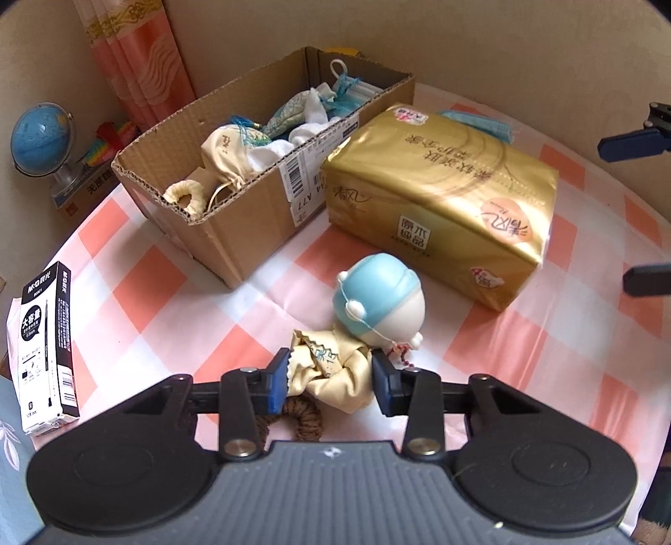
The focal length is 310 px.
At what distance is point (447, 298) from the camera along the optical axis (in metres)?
0.187

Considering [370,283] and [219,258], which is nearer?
[370,283]

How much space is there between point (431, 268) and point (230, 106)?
0.225 metres

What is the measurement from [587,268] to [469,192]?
0.456 ft

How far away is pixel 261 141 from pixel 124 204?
0.162 meters

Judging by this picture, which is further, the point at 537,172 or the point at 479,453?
the point at 537,172

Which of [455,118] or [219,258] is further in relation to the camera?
[455,118]

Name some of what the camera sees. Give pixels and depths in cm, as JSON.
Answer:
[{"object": "blue-capped doll", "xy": [379, 300], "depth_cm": 14.4}, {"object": "cream pouch", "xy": [331, 369], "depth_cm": 14.4}]

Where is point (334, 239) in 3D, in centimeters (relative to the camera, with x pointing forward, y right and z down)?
(21.6, 0.2, -2.9)

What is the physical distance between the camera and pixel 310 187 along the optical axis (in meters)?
0.198

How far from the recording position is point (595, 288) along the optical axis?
176 millimetres

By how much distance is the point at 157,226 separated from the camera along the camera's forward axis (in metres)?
0.238

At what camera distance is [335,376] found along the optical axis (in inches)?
5.53

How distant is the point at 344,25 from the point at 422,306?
408 mm

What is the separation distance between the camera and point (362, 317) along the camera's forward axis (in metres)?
0.145

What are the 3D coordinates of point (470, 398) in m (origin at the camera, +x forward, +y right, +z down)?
(0.085, 0.043, 0.036)

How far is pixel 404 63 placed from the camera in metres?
0.329

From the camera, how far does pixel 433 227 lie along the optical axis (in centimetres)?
15.7
